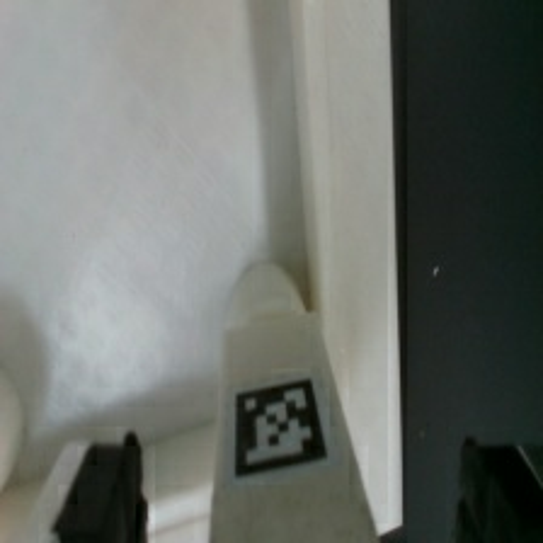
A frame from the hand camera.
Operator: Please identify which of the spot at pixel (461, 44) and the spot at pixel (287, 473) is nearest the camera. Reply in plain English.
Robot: Of the spot at pixel (287, 473) and the spot at pixel (461, 44), the one nearer the lens is the spot at pixel (287, 473).
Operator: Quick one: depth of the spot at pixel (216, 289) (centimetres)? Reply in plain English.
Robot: From the lens, the spot at pixel (216, 289) is about 15.0 centimeters away.
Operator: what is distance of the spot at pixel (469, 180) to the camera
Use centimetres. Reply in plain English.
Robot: Relative to the camera, the spot at pixel (469, 180) sits at a depth of 16.0 centimeters.
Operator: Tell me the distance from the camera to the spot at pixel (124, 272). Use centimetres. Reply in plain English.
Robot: Relative to the camera, the spot at pixel (124, 272) sits at a depth of 14.5 centimeters.
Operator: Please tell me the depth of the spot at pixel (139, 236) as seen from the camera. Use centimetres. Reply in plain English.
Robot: From the viewpoint of this photo, the spot at pixel (139, 236) is 14.3 centimeters away.
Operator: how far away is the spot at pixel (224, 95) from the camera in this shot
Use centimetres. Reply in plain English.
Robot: Measured from the camera, the spot at pixel (224, 95) is 13.9 centimeters away.
